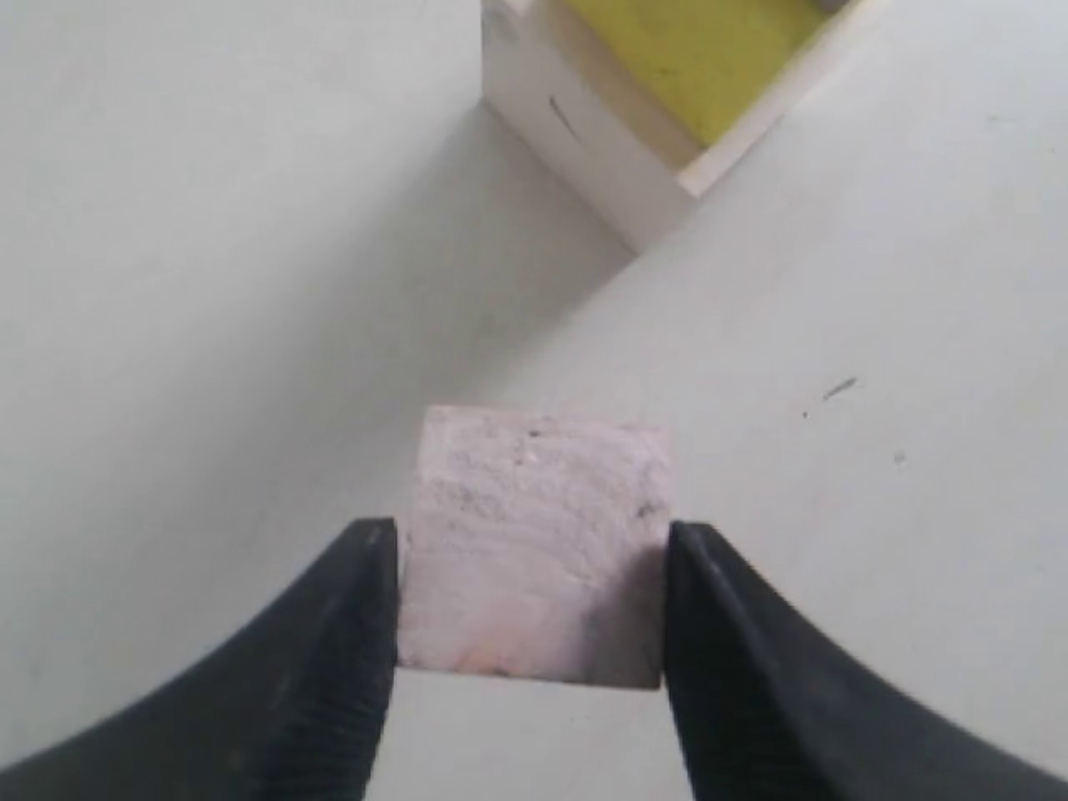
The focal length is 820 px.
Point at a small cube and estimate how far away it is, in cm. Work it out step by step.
Position in the image: (543, 513)
Edge pixels: (410, 535), (663, 559)
Apparent size = √((663 − 410)² + (559 − 535)²) = 254 px
True size ≈ 3.7 cm
Distance from the camera = focal length × true size / apparent size = 820 × 3.7 / 254 = 11.9 cm
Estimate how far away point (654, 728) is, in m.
0.069
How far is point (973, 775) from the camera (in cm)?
6.5
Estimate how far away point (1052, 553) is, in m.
0.295
